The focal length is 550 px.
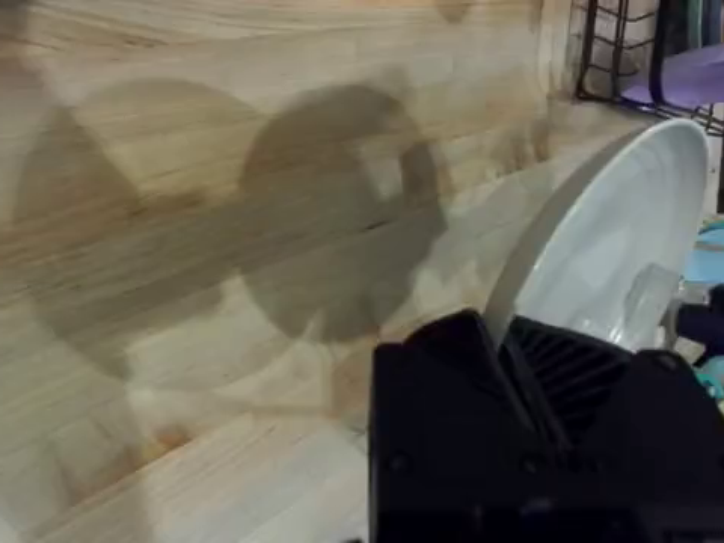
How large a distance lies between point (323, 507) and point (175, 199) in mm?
275

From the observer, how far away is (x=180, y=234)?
31.4 cm

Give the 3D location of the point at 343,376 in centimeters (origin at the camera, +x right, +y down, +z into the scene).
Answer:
(-1.5, 8.1, 42.3)

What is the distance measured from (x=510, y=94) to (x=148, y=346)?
0.370 meters

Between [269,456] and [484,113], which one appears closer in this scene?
[269,456]

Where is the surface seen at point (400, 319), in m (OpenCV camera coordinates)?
(0.032, 0.039, 0.455)

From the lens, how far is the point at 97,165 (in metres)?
0.278

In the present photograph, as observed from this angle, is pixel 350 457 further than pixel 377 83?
Yes

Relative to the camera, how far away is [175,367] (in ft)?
1.078

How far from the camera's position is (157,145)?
0.297 metres

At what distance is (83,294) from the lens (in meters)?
0.286

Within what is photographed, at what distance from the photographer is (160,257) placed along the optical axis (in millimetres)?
309

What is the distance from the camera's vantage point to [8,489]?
0.922 feet

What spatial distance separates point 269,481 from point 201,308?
0.147 metres

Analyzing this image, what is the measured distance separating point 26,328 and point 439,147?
31.5cm

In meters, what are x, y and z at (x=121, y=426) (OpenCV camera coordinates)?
(-0.138, 0.089, 0.313)

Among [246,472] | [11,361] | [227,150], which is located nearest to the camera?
[11,361]

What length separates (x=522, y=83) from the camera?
50.1 cm

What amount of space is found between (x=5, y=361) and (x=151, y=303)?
75 mm

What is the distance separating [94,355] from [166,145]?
120 millimetres

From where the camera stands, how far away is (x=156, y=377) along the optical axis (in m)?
0.322

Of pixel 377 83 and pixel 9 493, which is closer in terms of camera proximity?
pixel 9 493

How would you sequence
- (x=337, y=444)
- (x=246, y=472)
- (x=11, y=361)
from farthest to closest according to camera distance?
(x=337, y=444) → (x=246, y=472) → (x=11, y=361)
